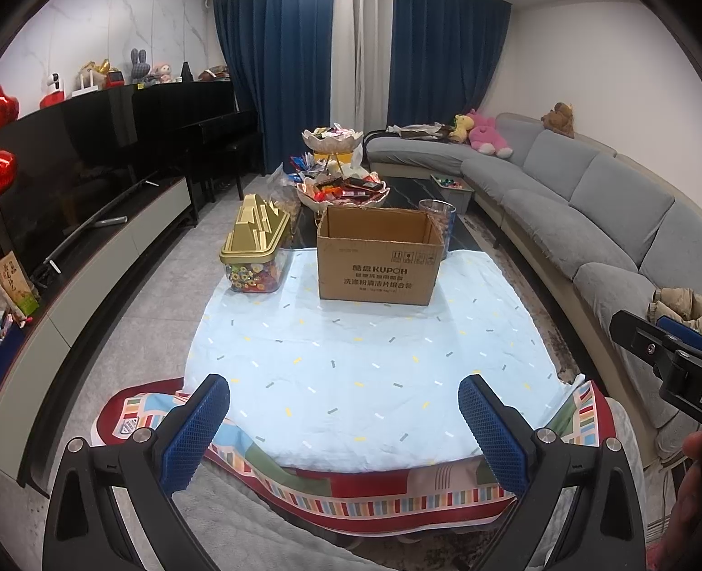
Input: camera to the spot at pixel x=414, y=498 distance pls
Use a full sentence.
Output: The camera is separated from the spot at pixel x=414, y=498 by 0.38 meters.
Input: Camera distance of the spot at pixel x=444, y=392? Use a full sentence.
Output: The spot at pixel x=444, y=392 lies at roughly 0.42 meters from the camera.
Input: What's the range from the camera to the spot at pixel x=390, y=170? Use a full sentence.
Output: The z-distance from the camera to the spot at pixel x=390, y=170 is 2.08 meters.
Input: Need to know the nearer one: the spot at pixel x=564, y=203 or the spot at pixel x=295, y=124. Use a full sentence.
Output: Out of the spot at pixel x=564, y=203 and the spot at pixel x=295, y=124, closest to the camera is the spot at pixel x=564, y=203.
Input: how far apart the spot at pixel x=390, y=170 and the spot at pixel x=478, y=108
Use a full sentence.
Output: The vector from the spot at pixel x=390, y=170 to the spot at pixel x=478, y=108 has a length of 1.55 meters.
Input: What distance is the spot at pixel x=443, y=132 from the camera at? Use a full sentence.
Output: The distance from the camera to the spot at pixel x=443, y=132 is 2.19 meters.
